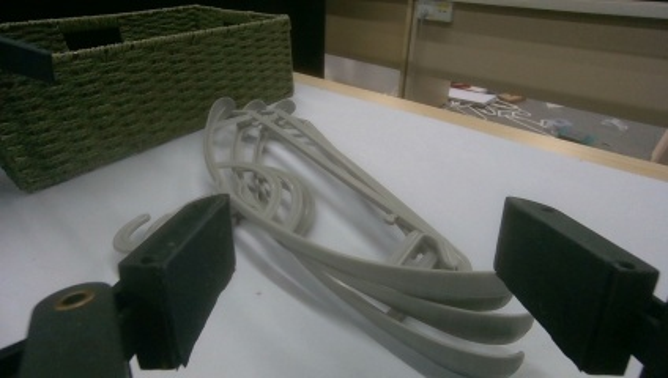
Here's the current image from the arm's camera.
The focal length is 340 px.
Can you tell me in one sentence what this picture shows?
Two dark gripper fingers are held near a pile of light grey plastic hangers on a white tabletop, with a green woven basket behind them.
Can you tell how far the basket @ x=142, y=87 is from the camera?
38.4 cm
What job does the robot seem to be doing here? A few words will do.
Picking up clothes hangers
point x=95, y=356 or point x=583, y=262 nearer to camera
Point x=95, y=356
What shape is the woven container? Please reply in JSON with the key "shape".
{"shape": "rectangular"}
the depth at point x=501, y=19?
146.3 cm
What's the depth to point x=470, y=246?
27.8 cm
